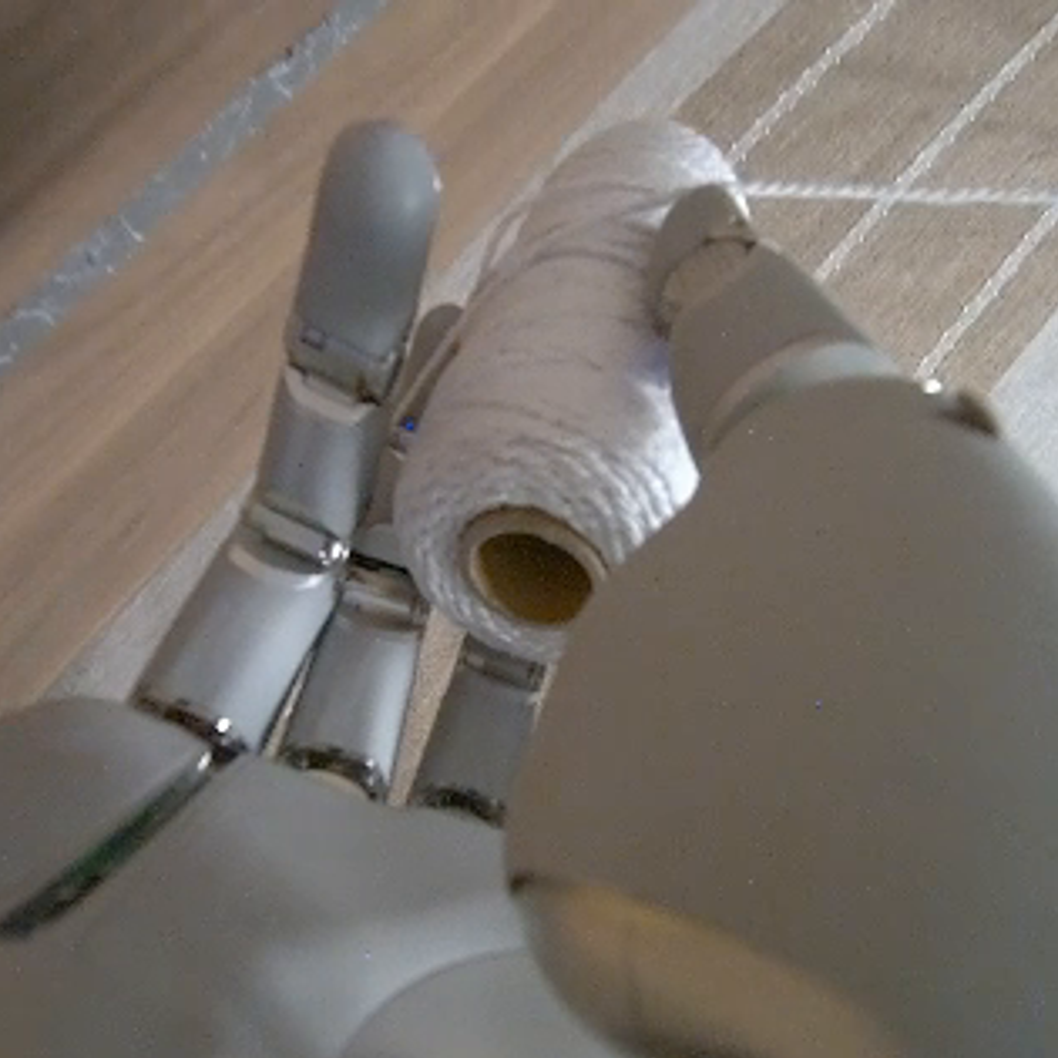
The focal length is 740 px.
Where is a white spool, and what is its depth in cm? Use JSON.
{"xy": [545, 481], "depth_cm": 10.1}
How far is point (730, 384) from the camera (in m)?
0.084
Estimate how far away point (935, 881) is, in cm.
4.6
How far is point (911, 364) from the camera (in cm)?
57.6
